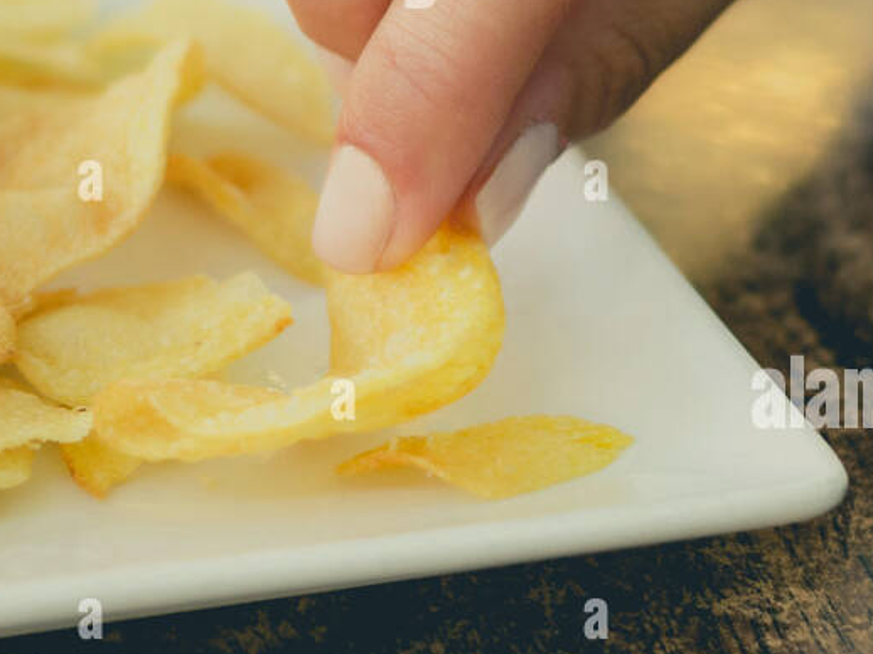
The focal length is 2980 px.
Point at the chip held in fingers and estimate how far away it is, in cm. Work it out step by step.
Position in the image: (366, 380)
Edges: (120, 449), (501, 300)
Apparent span = sqrt((501 - 120)^2 + (449 - 300)^2) = 409 px
Physical span ≈ 4.7 cm
Distance = focal length * physical span / apparent span = 2980 * 4.7 / 409 = 34.2 cm
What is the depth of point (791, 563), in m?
0.356
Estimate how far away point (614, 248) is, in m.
0.381
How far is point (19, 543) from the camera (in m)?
0.331
